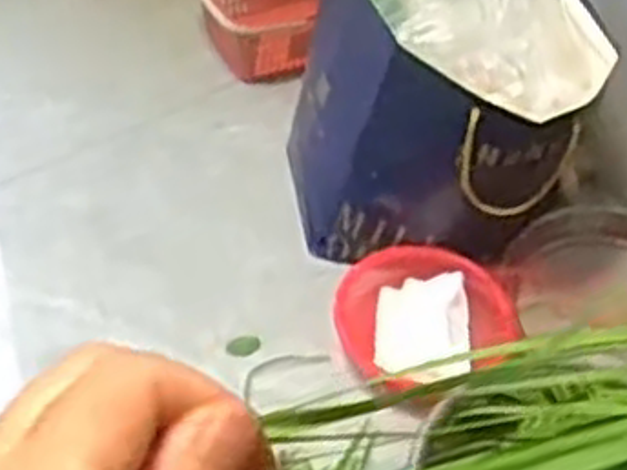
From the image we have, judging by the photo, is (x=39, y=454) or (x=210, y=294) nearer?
(x=39, y=454)

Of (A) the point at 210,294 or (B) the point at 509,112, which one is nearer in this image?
(B) the point at 509,112

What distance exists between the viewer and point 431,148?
3.552 ft

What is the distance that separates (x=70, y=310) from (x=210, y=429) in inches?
37.71

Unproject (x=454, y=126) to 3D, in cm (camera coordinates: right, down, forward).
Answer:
(13.1, -10.1, 105.2)

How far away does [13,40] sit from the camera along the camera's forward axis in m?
1.476

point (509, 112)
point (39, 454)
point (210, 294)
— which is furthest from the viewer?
point (210, 294)

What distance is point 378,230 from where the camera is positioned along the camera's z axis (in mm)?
1186

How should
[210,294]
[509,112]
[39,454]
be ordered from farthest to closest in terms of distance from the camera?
[210,294]
[509,112]
[39,454]

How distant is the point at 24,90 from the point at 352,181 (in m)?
0.505

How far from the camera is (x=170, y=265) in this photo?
121.7cm

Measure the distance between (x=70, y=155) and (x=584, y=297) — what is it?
0.614 meters

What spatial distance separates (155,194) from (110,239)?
0.261 ft

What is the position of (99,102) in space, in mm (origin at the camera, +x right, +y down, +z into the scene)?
(-266, -165, 1410)

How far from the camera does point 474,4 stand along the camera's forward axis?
1026 mm

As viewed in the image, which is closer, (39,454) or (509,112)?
(39,454)

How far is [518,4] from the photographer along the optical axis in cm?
104.3

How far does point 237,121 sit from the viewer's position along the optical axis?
1363 millimetres

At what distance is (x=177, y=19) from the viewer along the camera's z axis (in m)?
1.495

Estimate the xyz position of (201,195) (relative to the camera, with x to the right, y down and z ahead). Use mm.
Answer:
(-126, -45, 1285)

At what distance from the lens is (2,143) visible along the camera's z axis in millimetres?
1367

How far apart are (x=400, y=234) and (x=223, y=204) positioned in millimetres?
212

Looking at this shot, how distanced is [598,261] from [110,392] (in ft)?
3.444
